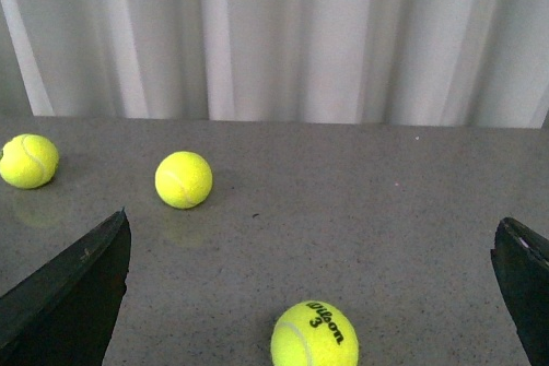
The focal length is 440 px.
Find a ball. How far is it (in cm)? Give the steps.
Pixel: (314, 338)
Opposite edges: (271, 343), (358, 343)
Apparent span = 358 - 271 = 87 px
True span ~ 6.7 cm
Distance from the camera = focal length * true span / apparent span = 440 * 6.7 / 87 = 33.9 cm
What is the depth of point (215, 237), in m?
0.484
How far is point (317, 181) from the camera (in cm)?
57.6
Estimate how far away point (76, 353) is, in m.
0.078
